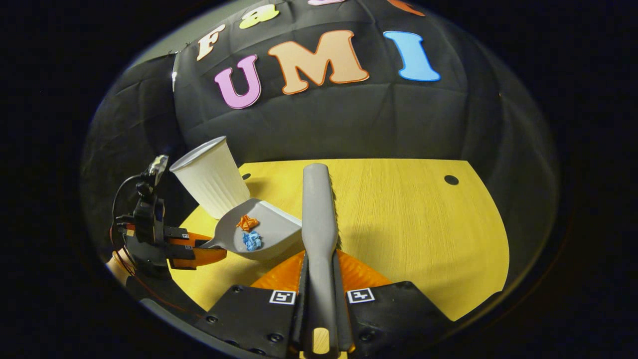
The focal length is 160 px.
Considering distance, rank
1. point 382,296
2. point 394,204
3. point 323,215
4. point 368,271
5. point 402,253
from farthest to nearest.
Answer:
point 394,204 > point 402,253 > point 323,215 > point 368,271 > point 382,296

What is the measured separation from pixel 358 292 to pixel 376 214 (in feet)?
1.12

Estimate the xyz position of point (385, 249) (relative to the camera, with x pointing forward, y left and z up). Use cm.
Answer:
(29.1, -13.7, -15.6)

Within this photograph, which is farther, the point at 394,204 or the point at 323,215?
the point at 394,204

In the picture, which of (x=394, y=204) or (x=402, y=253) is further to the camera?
(x=394, y=204)

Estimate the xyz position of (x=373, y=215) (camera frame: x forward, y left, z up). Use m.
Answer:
(0.382, -0.135, -0.092)

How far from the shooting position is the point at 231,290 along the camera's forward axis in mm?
60

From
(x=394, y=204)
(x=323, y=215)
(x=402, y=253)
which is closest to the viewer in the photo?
(x=323, y=215)

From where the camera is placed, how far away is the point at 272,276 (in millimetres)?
91

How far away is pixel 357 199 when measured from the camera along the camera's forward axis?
17.52 inches

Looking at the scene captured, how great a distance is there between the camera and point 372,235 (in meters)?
0.33

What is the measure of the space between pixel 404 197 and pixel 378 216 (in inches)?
4.44

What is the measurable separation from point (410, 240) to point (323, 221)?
275mm

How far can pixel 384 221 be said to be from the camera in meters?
0.36

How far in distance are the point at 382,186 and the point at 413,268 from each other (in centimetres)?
30.0

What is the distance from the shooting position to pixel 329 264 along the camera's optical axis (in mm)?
105

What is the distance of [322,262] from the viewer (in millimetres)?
105

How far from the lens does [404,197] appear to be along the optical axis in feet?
1.34

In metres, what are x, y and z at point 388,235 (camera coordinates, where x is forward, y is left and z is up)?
(0.320, -0.154, -0.132)

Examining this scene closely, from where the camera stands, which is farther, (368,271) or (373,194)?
(373,194)

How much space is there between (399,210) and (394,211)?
16 mm

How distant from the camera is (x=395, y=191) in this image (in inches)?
17.23
